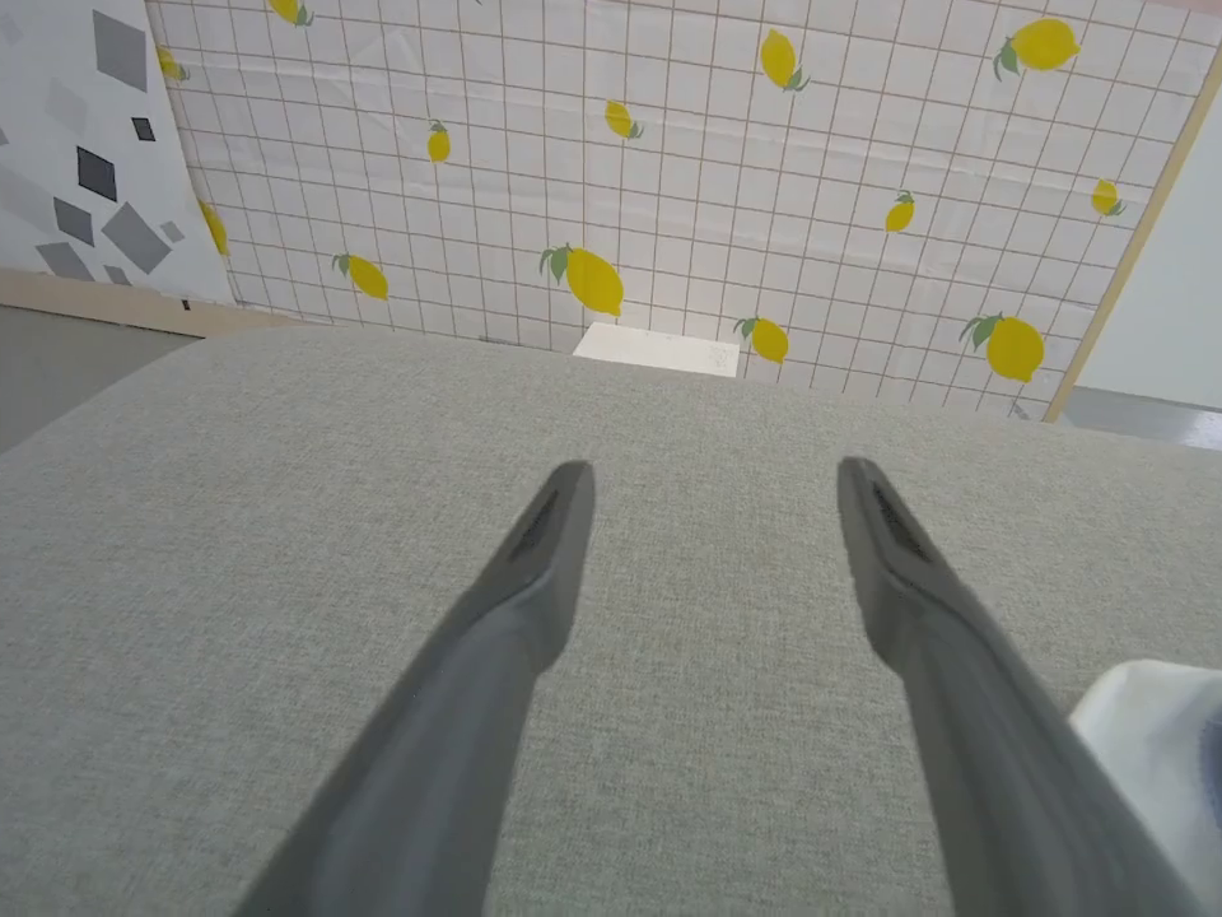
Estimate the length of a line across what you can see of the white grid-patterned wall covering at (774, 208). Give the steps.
Actual size ≈ 127.0 cm
Edges: (215, 208), (1143, 208)
Apparent size = 1143 − 215 = 928 px
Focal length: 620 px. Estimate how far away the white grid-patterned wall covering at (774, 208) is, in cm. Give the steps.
Distance = focal length × actual size / apparent size = 620 × 127.0 / 928 = 84.8 cm
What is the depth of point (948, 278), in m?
0.82
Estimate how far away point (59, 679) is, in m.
0.18
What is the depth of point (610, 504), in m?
0.27
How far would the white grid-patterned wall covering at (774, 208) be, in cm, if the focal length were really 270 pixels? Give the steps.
Distance = focal length × actual size / apparent size = 270 × 127.0 / 928 = 37.0 cm
